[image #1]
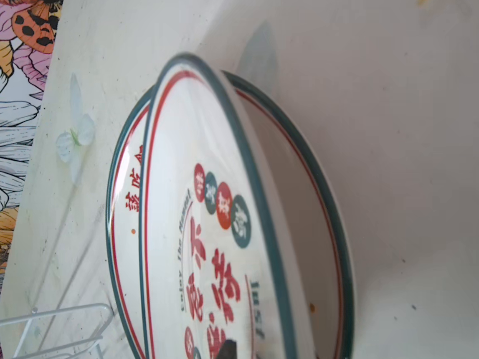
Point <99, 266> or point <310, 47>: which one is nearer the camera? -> Point <310, 47>.
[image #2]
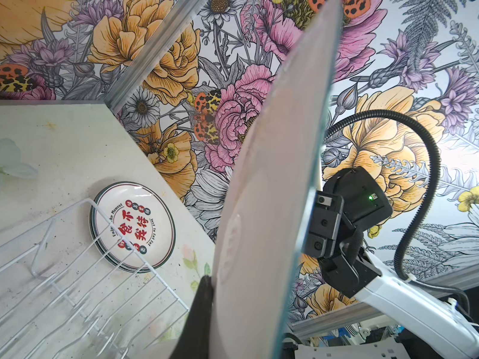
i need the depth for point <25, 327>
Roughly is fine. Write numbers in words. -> Twenty-four centimetres.
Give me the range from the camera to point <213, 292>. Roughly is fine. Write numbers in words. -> Eight centimetres.
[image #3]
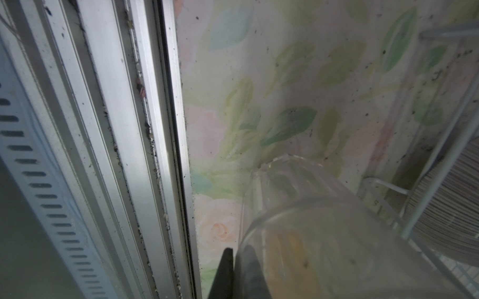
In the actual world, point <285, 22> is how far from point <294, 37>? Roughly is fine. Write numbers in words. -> One centimetre.
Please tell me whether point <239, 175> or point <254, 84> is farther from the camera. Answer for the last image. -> Point <239, 175>.
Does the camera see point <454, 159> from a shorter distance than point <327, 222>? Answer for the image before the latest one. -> No.
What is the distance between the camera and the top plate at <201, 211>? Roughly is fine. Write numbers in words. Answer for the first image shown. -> Thirteen centimetres.
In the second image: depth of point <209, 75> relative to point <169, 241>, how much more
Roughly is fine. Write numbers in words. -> Ten centimetres.
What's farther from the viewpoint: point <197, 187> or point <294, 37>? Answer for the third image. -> Point <197, 187>.
